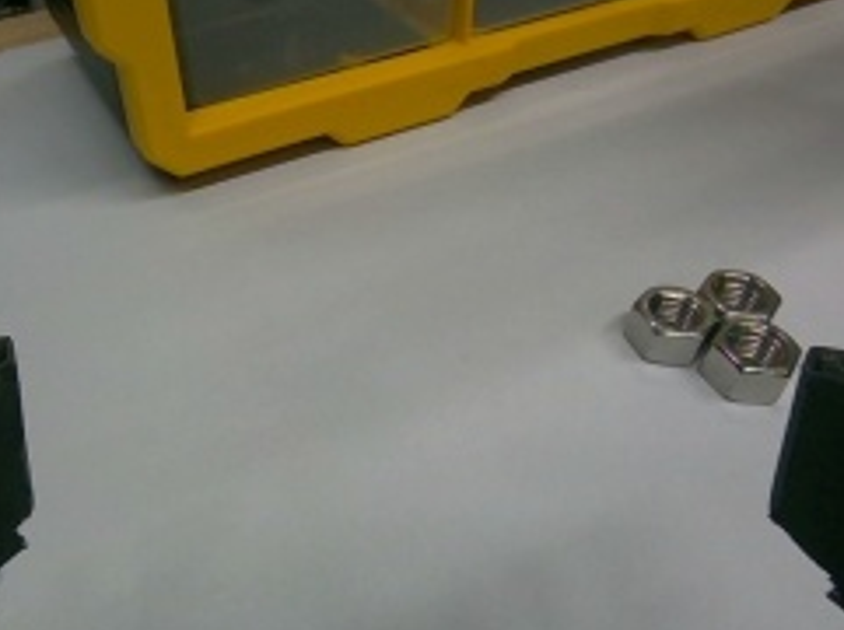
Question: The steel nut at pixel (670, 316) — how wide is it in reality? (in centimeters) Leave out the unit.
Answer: 2.0

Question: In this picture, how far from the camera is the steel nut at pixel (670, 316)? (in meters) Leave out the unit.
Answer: 0.215

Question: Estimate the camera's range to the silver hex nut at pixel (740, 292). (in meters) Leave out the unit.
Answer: 0.214

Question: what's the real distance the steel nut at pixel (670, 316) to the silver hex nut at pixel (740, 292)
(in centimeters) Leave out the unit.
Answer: 2.1

